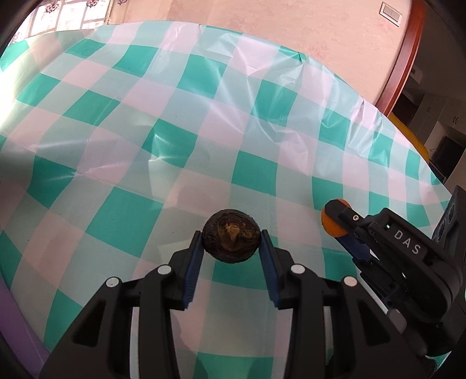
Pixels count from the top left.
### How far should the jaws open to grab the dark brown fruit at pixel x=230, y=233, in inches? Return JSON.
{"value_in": 1.5}

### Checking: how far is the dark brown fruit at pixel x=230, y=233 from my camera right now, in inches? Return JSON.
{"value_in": 4.2}

